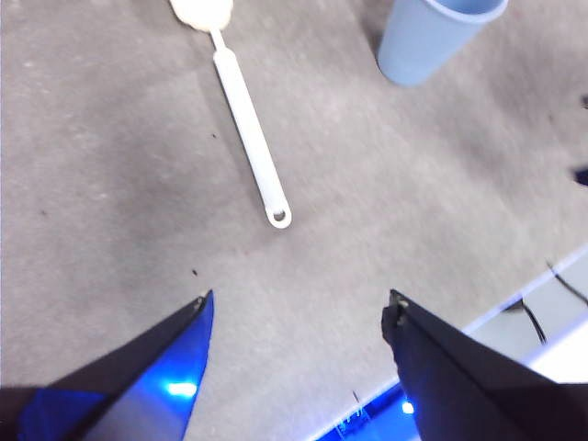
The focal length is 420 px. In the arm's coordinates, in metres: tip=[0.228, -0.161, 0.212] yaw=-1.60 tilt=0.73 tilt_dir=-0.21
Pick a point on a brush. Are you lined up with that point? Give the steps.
Brush: at (249, 129)
Spot straight below the gripper: (259, 347)
Error right in the picture ≈ -0.016 m
Error up in the picture ≈ 0.185 m
Picture right, in the arm's axes = (cos(yaw), sin(yaw)) = (cos(-1.60), sin(-1.60)) = (-0.029, -1.000)
Picture up, in the arm's axes = (-sin(yaw), cos(yaw)) = (1.000, -0.029)
Move = error right × picture right + error up × picture up = -0.016 × (-0.029, -1.000) + 0.185 × (1.000, -0.029) = (0.185, 0.011) m
New position = tip + move = (0.228, -0.161) + (0.185, 0.011) = (0.413, -0.150) m
Distance to move = √(0.185² + 0.011²) = 0.185 m
Lined up (within 0.02 m)? 0.185 ≥ 0.02, so no
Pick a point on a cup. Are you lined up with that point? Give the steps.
Cup: at (432, 38)
Spot straight below the gripper: (259, 347)
Error right in the picture ≈ 0.122 m
Error up in the picture ≈ 0.230 m
Picture right, in the arm's axes = (cos(yaw), sin(yaw)) = (cos(-1.60), sin(-1.60)) = (-0.029, -1.000)
Picture up, in the arm's axes = (-sin(yaw), cos(yaw)) = (1.000, -0.029)
Move = error right × picture right + error up × picture up = 0.122 × (-0.029, -1.000) + 0.230 × (1.000, -0.029) = (0.226, -0.129) m
New position = tip + move = (0.228, -0.161) + (0.226, -0.129) = (0.454, -0.290) m
Distance to move = √(0.226² + (-0.129)²) = 0.260 m
Lined up (within 0.02 m)? 0.260 ≥ 0.02, so no
